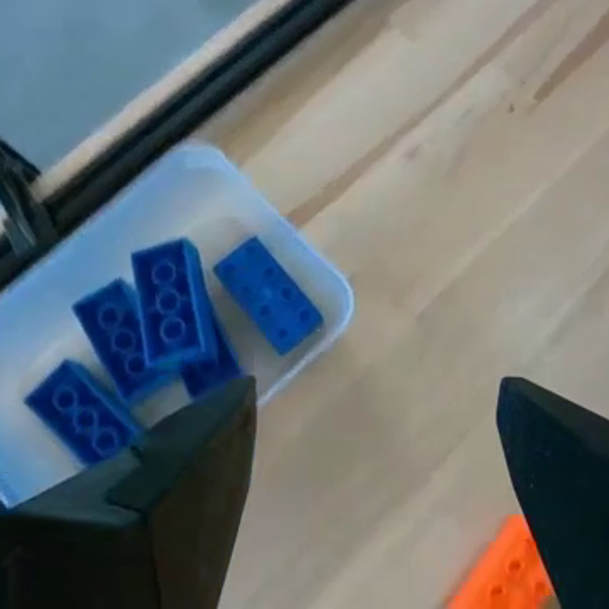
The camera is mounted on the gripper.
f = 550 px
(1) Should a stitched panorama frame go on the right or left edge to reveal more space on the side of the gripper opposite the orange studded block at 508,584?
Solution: left
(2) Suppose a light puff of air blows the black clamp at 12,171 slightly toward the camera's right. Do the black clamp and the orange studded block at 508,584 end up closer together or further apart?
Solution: closer together
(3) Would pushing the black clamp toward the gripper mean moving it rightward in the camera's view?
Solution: yes
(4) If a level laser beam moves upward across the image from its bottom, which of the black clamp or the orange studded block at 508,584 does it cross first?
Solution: the orange studded block
